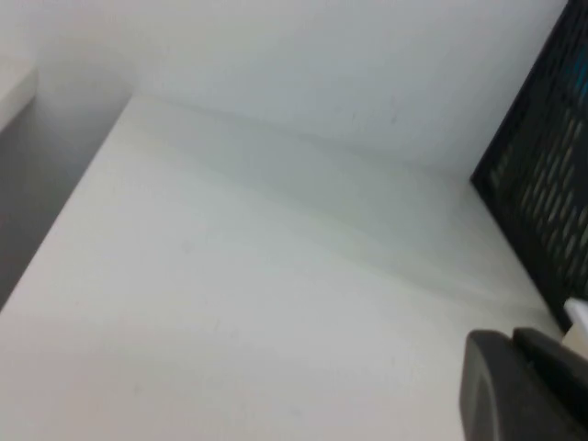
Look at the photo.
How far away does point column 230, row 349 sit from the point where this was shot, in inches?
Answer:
13.0
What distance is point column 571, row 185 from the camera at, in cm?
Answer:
47.0
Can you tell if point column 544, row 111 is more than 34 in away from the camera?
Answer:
no
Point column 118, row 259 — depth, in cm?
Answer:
36.8
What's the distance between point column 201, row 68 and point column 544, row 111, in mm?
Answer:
337
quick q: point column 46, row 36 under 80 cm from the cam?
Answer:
yes
